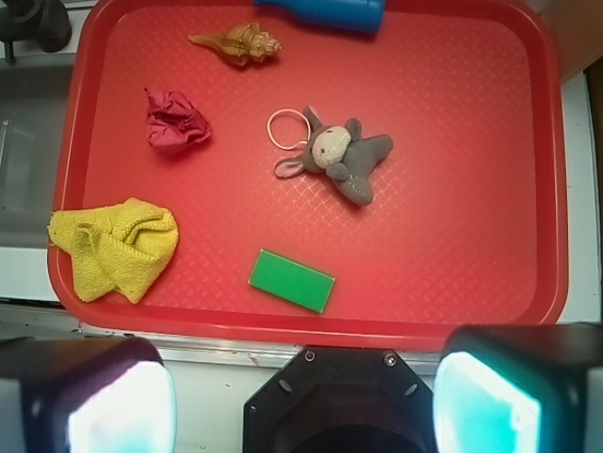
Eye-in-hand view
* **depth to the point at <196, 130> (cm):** 28
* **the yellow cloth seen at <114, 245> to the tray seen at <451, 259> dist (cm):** 26
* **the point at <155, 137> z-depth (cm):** 27
